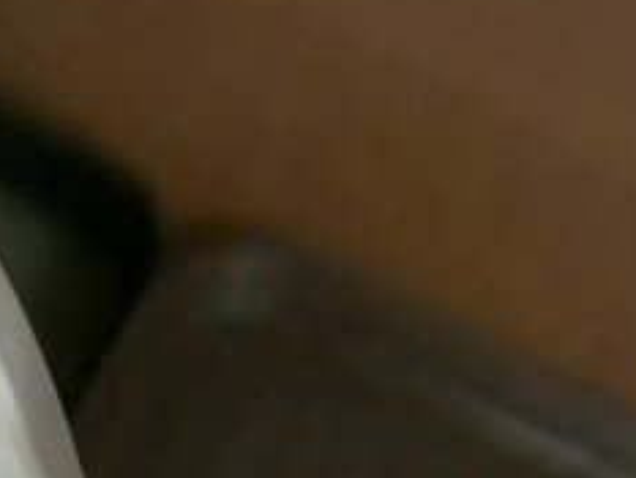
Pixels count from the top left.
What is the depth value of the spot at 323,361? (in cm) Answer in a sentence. The distance from the camera to the spot at 323,361 is 30.3 cm.
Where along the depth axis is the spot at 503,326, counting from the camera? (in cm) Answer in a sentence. Along the camera's viewing axis, the spot at 503,326 is 33.7 cm out.
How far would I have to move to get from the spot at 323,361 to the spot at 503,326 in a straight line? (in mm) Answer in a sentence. The 3D distance between the spot at 323,361 and the spot at 503,326 comes to 72 mm.
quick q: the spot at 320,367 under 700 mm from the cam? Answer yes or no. yes
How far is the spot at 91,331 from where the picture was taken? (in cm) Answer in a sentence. The depth of the spot at 91,331 is 27.2 cm.
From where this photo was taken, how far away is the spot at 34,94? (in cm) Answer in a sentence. In this image, the depth of the spot at 34,94 is roughly 31.3 cm.
